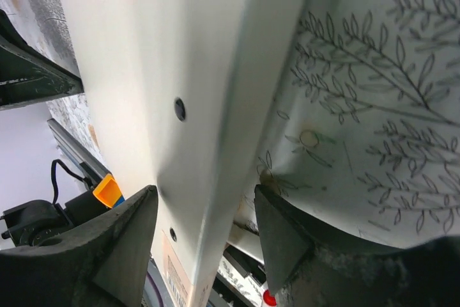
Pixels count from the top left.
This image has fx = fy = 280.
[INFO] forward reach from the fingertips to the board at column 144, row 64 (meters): 0.031
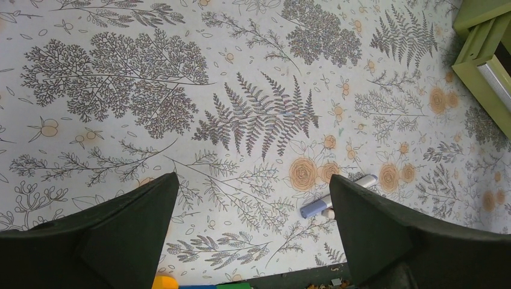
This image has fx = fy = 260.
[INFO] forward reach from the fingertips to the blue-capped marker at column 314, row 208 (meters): 0.059
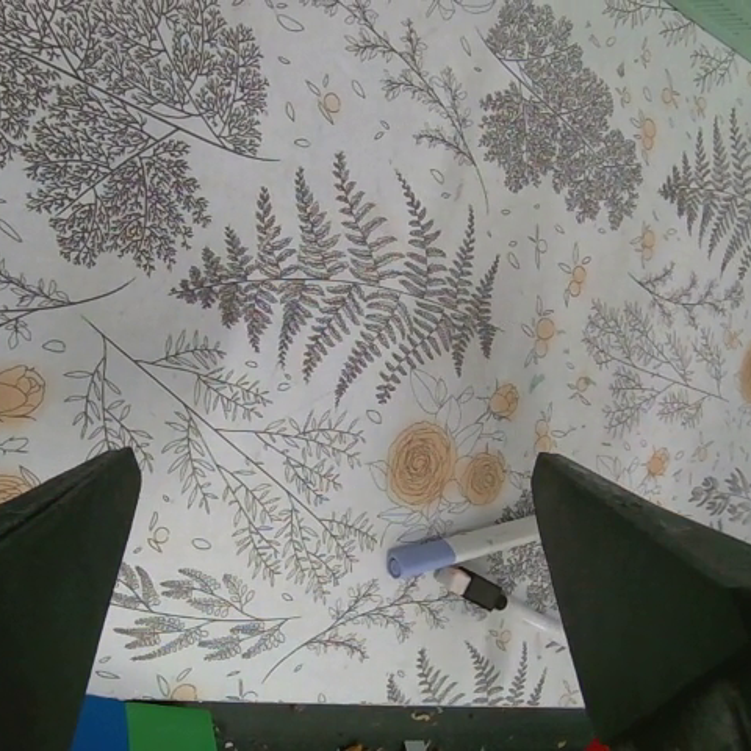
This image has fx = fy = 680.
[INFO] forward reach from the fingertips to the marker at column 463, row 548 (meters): 0.062
